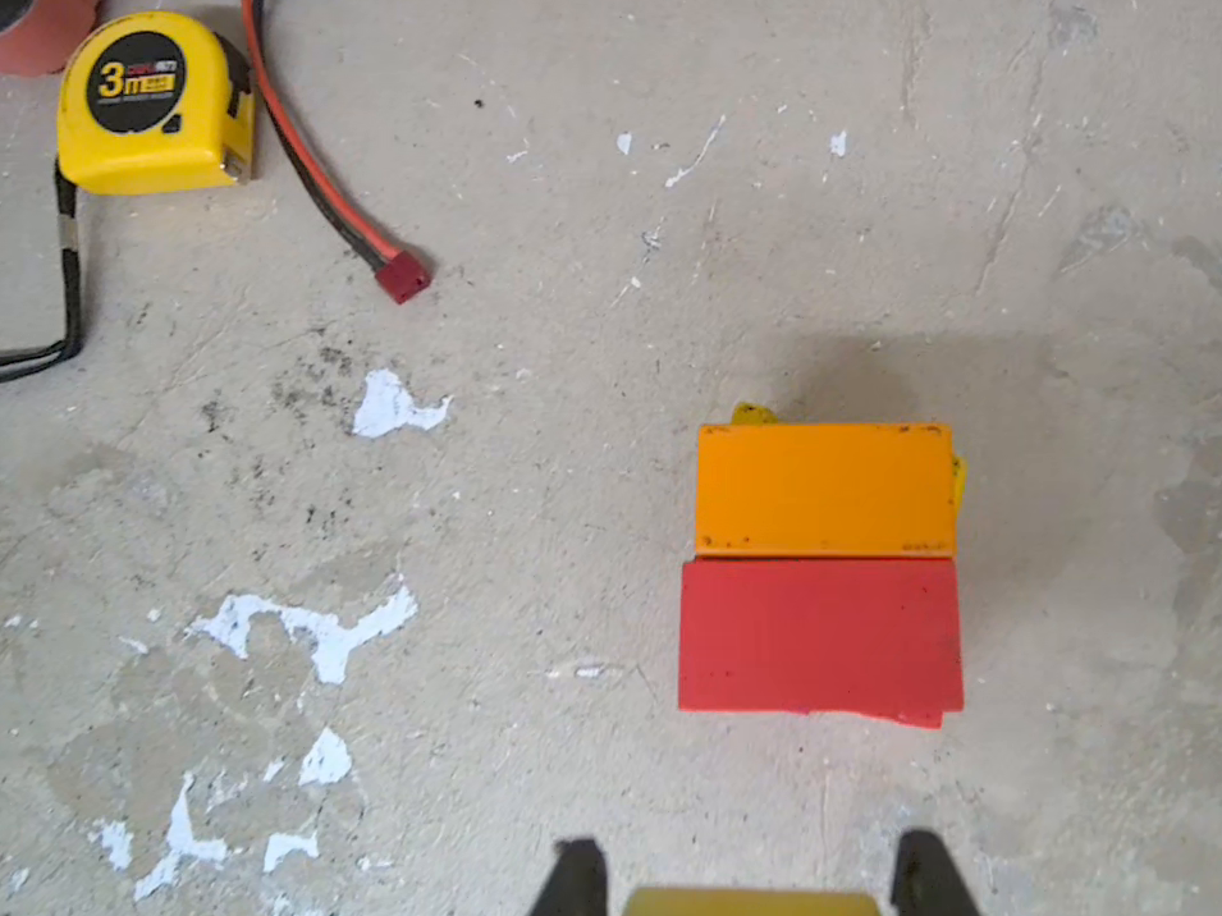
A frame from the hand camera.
**Question:** Determine whether the orange block at pixel (792, 488) is wider than 1 cm.
**Answer:** yes

**Question:** What length does the orange block at pixel (792, 488) have? Tell me briefly.
**Answer:** around 5.7 cm

